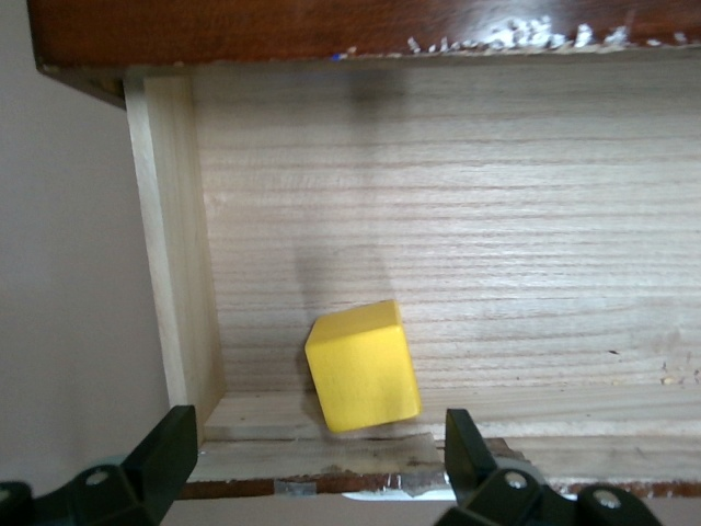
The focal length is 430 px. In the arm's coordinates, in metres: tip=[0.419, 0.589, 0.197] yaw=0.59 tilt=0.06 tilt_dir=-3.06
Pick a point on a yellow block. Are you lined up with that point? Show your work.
Yellow block: at (358, 358)
Spot straight below the gripper: (335, 379)
Offset right in the image ≈ 0.012 m
Offset up in the image ≈ 0.010 m
Image right, in the arm's axes = (cos(yaw), sin(yaw)) = (cos(0.59), sin(0.59)) = (0.831, 0.556)
Image up, in the arm's axes = (-sin(yaw), cos(yaw)) = (-0.556, 0.831)
Move = offset right × image right + offset up × image up = 0.012 × (0.831, 0.556) + 0.010 × (-0.556, 0.831) = (0.004, 0.015) m
New position = tip + move = (0.419, 0.589) + (0.004, 0.015) = (0.423, 0.604) m
Distance to move = √(0.004² + 0.015²) = 0.016 m
Lined up (within 0.02 m)? 0.016 < 0.02, so yes
